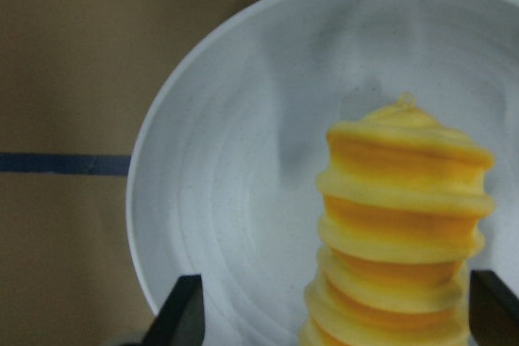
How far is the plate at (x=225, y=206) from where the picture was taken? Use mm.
Looks like 195mm.

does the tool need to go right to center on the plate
nope

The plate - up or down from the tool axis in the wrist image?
Direction: up.

